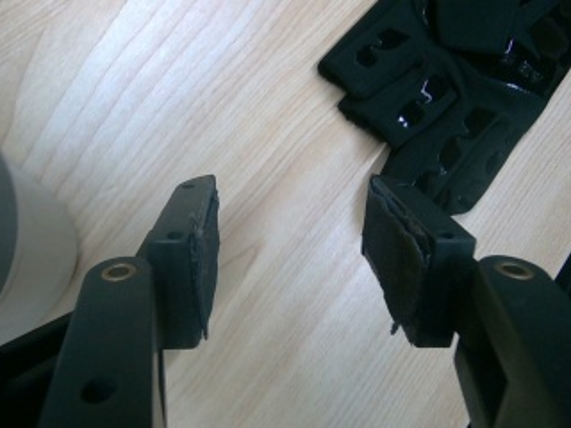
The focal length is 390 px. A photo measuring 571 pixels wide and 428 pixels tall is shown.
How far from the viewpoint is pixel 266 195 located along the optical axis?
0.175 meters

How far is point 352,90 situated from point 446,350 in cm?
12.7

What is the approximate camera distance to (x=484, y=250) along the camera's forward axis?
0.192 metres

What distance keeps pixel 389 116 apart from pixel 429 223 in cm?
10.6

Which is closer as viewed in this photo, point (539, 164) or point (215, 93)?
point (215, 93)

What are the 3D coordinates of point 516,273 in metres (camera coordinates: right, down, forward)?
(0.044, 0.011, 0.075)

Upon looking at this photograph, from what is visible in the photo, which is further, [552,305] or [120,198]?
[120,198]

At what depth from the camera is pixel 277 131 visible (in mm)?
181

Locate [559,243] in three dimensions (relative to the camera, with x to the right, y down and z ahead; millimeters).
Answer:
(138, 15, 201)

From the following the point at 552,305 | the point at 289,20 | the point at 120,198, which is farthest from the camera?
the point at 289,20

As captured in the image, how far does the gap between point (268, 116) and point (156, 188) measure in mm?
61

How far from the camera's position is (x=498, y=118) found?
7.25 inches

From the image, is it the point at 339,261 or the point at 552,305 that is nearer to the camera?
the point at 552,305

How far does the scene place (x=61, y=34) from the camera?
0.552 feet

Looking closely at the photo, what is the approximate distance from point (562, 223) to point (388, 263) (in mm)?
155

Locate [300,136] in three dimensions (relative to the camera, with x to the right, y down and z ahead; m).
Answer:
(0.007, -0.036, 0.182)

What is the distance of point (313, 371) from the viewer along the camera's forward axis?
168 mm

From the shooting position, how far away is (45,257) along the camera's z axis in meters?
0.117

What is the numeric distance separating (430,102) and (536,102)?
58mm

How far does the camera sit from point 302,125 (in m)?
0.183

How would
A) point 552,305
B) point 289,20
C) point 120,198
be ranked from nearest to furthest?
point 552,305 → point 120,198 → point 289,20

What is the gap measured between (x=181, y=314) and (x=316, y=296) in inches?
3.94

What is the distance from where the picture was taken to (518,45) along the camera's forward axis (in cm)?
19.5
